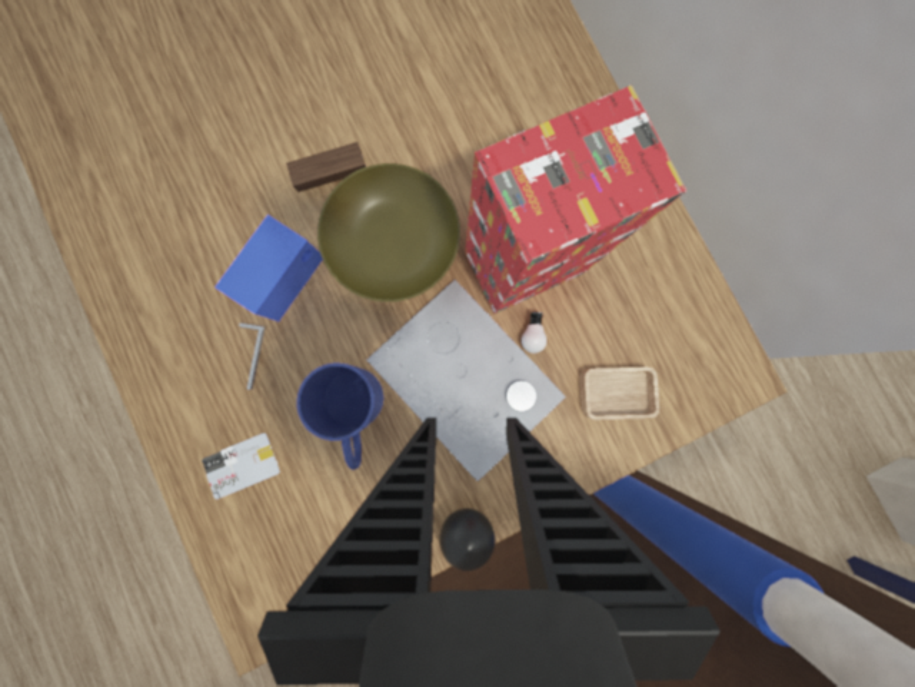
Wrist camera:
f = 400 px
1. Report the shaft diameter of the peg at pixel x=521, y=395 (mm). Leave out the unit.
35
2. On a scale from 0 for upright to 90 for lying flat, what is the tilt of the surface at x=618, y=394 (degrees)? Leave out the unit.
90
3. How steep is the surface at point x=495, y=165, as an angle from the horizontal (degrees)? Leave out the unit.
0
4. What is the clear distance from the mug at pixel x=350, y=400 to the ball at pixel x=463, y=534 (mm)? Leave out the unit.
118
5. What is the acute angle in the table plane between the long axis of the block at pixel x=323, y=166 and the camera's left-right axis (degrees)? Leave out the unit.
18
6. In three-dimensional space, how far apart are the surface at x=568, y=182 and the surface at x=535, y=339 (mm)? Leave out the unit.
229
